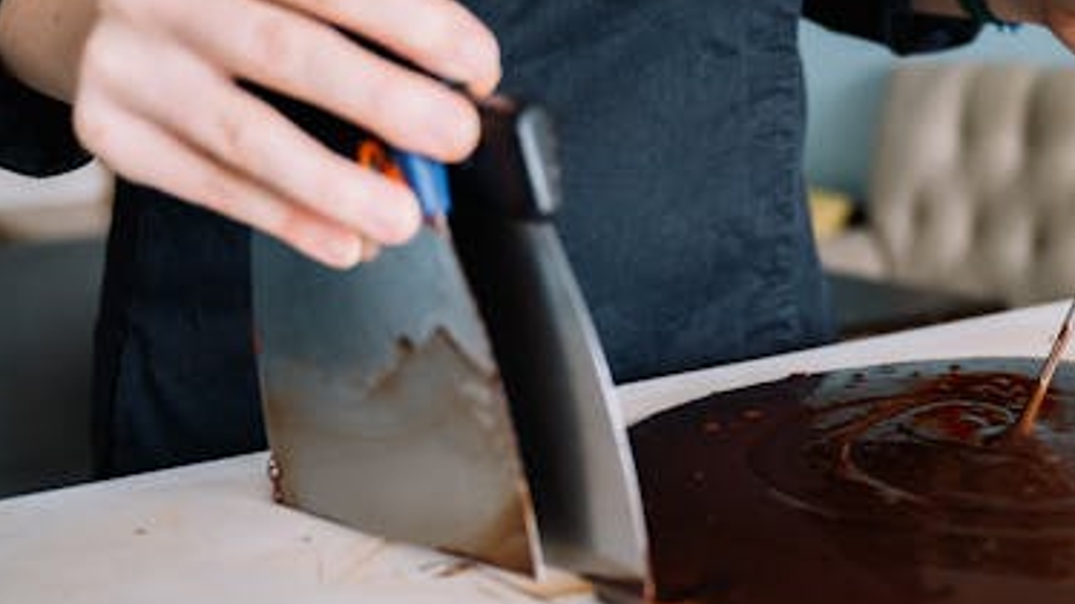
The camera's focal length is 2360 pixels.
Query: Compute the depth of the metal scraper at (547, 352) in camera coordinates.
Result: Approximately 89.6 cm
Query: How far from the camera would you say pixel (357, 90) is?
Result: Approximately 83.0 cm
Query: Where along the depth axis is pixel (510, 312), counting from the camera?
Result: Approximately 90.3 cm
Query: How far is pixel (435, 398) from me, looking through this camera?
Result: Approximately 91.7 cm
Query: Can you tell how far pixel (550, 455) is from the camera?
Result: Approximately 91.3 cm
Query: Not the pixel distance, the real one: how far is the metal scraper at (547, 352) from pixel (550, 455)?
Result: Approximately 4.3 cm
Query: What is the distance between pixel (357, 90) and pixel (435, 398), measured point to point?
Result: Approximately 14.0 cm
